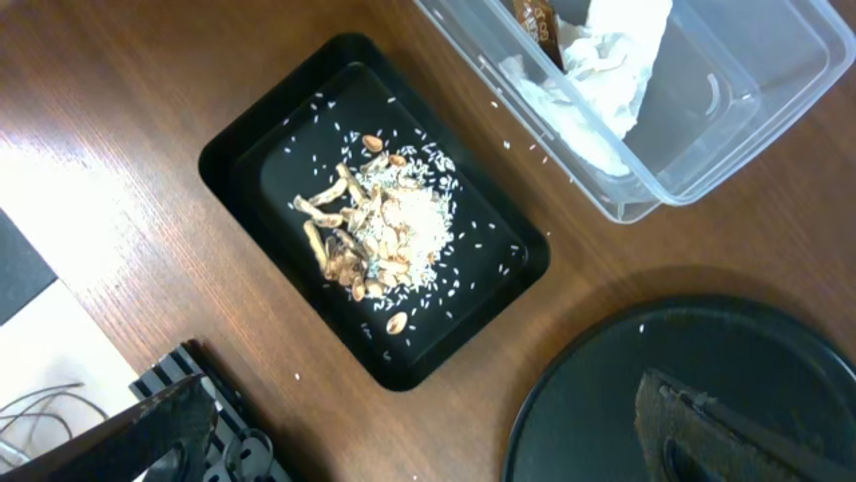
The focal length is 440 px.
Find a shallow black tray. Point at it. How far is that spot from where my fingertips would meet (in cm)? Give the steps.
Where the fingertips would meet: at (424, 396), depth ~ 9.5 cm
Shallow black tray: at (345, 94), depth ~ 40.8 cm
Ahead = object depth - fingertip depth = 40.8 - 9.5 = 31.3 cm
Right of the fingertips ~ -7.7 cm
Down from the fingertips ~ -17.3 cm
Straight-line distance = sqrt(ahead**2 + right**2 + down**2) = sqrt(31.3**2 + (-7.7)**2 + (-17.3)**2) = 36.6 cm
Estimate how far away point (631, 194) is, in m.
0.383
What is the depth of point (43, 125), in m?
0.406
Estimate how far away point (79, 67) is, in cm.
40.7
